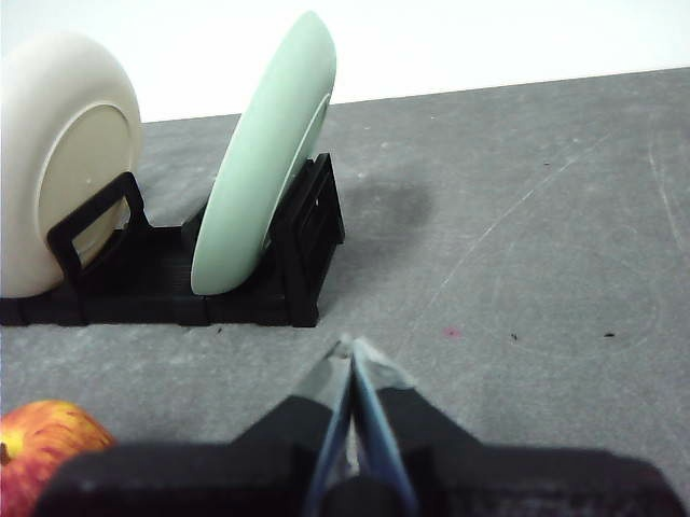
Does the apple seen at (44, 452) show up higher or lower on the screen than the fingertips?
lower
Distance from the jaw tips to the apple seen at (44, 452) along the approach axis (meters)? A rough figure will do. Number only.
0.04
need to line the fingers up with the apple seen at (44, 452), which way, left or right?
left
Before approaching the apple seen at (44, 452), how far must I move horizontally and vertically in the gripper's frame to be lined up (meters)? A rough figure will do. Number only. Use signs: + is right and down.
-0.12, 0.07
